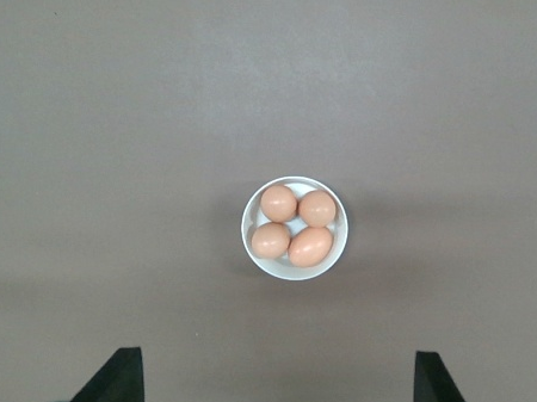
Answer true or false: the bowl near (x=279, y=267) would be the shorter one if set beside the egg near (x=312, y=245).
false
Which would be easier to squeeze onto a nearly full shelf, the bowl near (x=279, y=267) or the egg near (x=312, y=245)?
the egg
